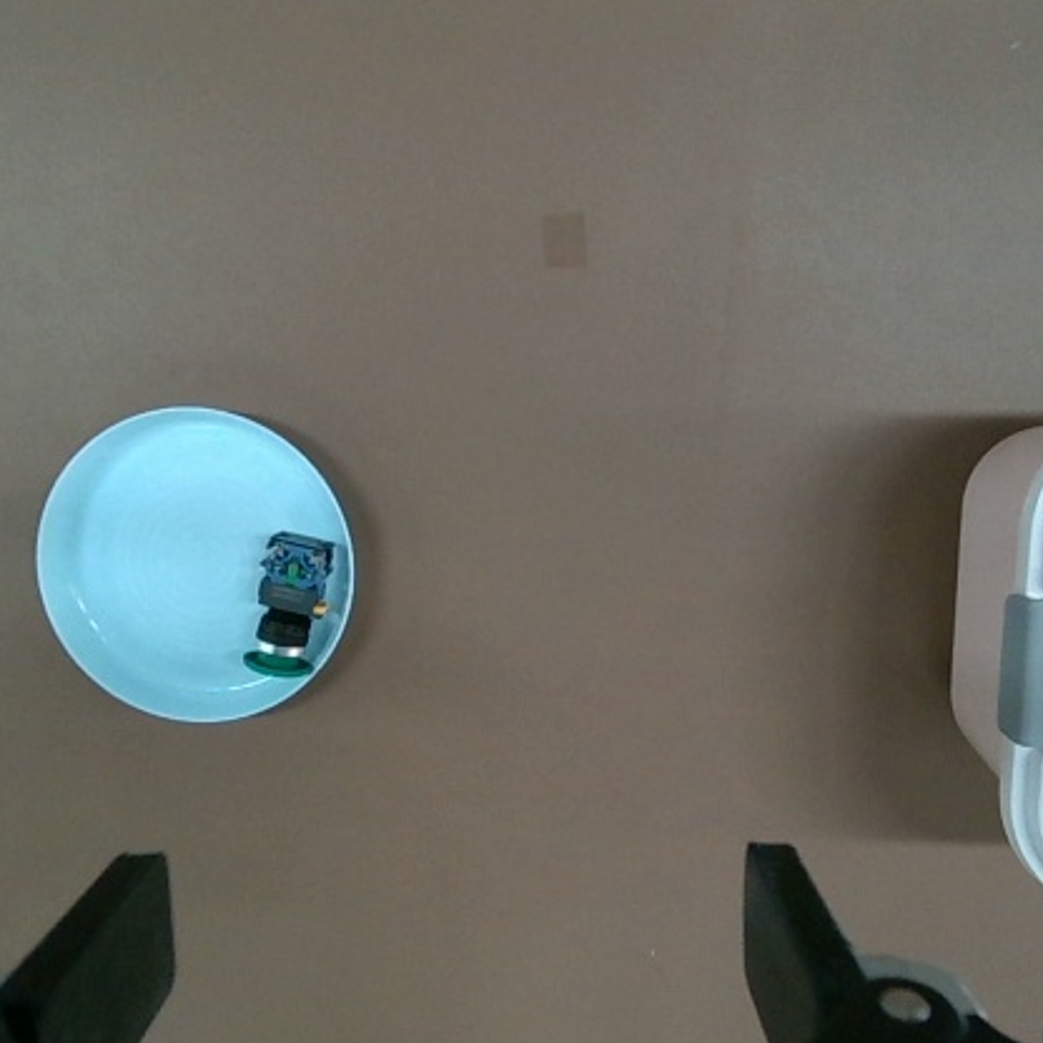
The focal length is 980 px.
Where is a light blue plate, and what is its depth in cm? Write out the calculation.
Location: (161, 517)
Endpoints: (38, 565), (352, 565)
Apparent span = 352 − 38 = 314 px
True span ≈ 18.4 cm
Depth = focal length × true span / apparent span = 980 × 18.4 / 314 = 57.4 cm
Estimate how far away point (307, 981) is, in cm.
60.7
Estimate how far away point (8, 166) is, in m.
0.546
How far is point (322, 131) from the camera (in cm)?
53.8
